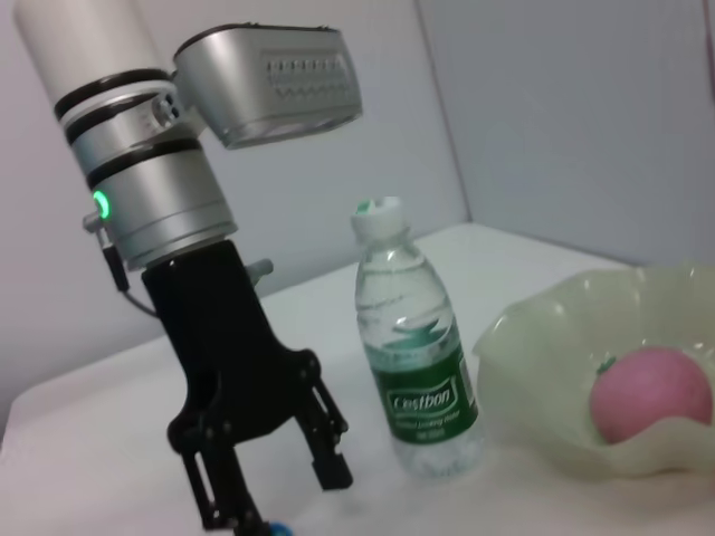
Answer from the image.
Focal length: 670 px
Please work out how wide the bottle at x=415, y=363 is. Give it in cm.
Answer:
5.7 cm
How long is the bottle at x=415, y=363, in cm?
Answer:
17.5 cm
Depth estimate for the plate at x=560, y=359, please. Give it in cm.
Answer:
48.0 cm
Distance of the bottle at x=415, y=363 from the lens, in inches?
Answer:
15.4 in
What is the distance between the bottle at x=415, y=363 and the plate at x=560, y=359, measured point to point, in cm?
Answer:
14.1 cm
